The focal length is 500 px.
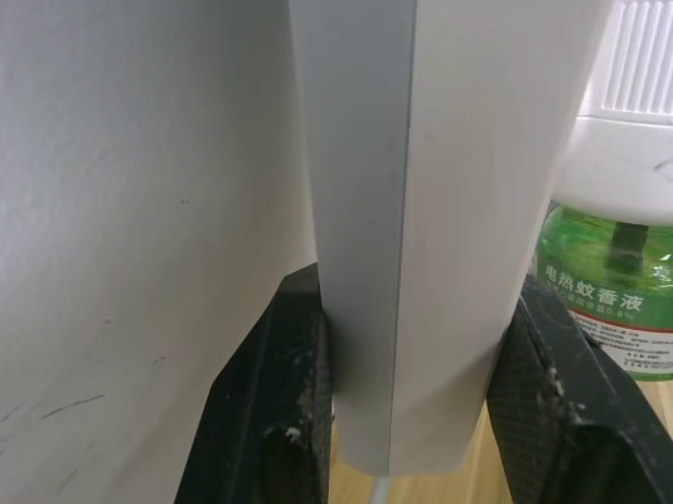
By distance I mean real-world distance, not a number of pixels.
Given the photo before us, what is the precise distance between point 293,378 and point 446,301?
0.022 meters

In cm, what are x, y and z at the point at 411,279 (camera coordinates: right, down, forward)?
(0.9, 0.3, 6.4)

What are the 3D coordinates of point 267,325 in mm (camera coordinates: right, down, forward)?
(-10, 10, 72)

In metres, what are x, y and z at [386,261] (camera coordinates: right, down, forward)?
(0.006, 0.001, 0.063)

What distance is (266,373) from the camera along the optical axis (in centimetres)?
6.5

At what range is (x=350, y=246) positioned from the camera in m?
0.063

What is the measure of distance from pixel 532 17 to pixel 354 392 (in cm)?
5.9

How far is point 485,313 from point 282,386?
29 millimetres

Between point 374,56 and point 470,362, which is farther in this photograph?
point 470,362

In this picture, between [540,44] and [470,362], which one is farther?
[470,362]

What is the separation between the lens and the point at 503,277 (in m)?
0.064

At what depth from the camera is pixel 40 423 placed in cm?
9.4

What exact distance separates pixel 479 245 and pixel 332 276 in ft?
0.065

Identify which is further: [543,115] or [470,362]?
[470,362]

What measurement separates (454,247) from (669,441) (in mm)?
35

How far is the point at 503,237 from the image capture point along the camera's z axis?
6.1cm

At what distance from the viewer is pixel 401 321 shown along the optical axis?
68mm

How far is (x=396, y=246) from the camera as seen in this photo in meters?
0.062

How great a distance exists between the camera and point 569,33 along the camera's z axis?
5.0 cm

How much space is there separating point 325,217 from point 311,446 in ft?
0.091

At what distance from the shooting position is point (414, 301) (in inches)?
2.60
